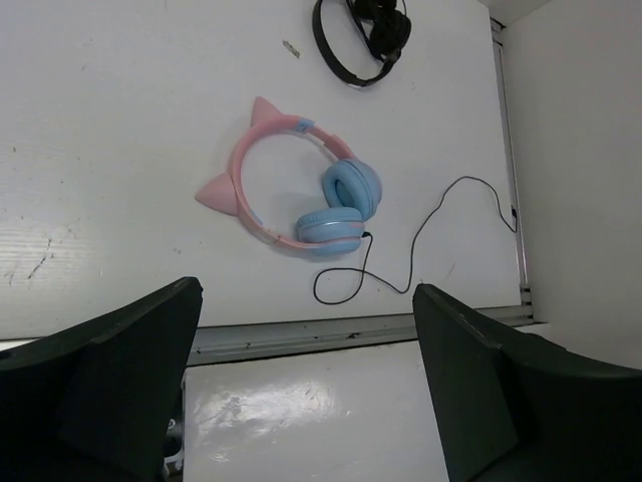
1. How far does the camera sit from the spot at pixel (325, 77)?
23.3 inches.
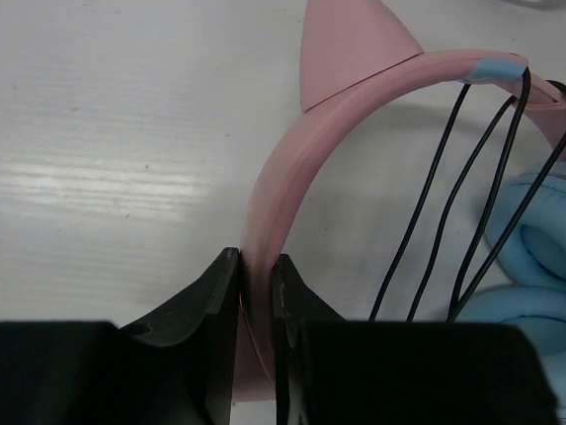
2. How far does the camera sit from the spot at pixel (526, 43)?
9.4 inches.
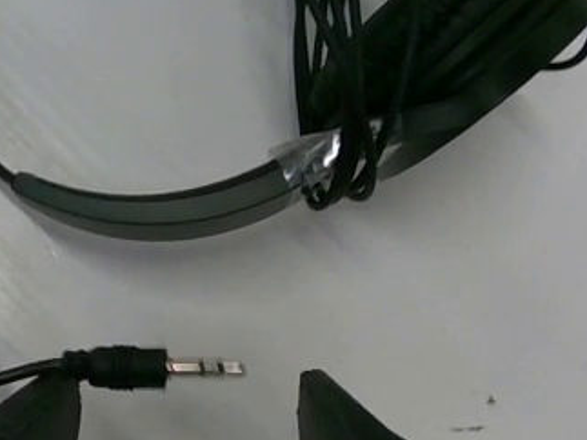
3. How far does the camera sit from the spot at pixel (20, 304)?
7.0 inches.
